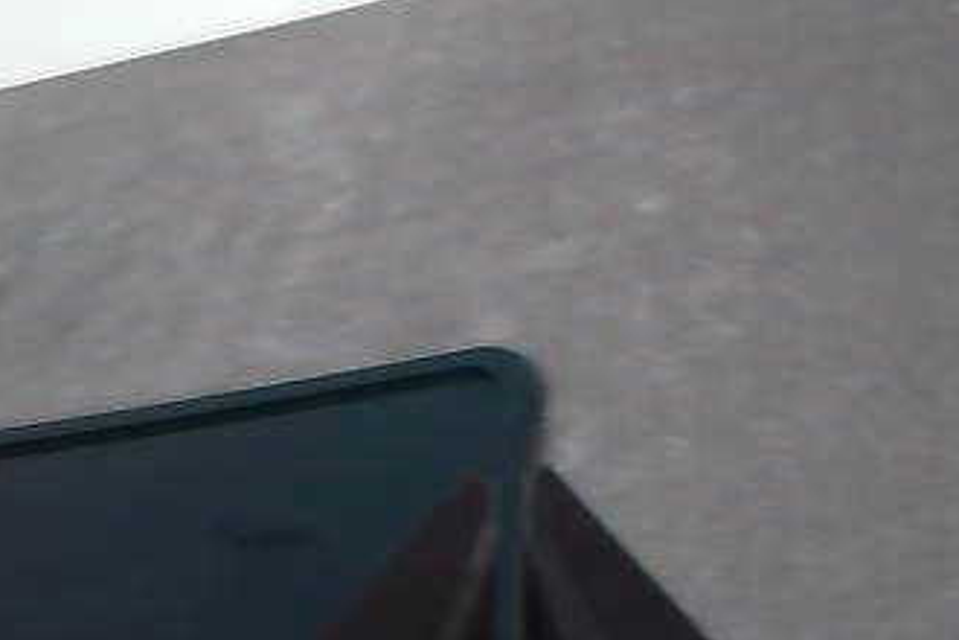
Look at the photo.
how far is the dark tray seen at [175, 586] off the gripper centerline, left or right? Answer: left: 0.11 m
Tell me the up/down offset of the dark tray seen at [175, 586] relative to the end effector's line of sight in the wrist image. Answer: down: 0.20 m
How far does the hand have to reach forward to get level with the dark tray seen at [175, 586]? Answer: about 0.24 m
